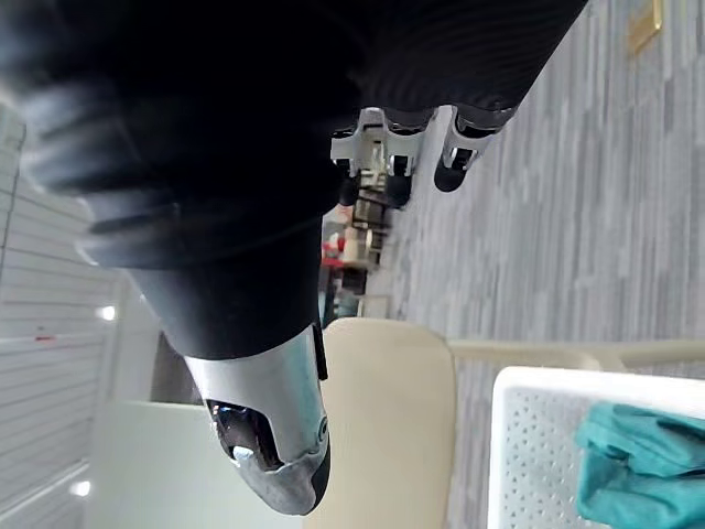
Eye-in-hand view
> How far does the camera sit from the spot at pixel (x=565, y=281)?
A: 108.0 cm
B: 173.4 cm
A
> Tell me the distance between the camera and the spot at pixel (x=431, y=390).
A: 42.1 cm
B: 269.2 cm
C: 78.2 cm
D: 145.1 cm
A
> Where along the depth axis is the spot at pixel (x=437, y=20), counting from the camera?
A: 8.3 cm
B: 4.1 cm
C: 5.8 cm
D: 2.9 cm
C
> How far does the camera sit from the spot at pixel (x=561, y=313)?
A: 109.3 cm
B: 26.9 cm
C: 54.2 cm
A
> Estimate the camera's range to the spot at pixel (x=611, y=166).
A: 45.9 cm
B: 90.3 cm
B
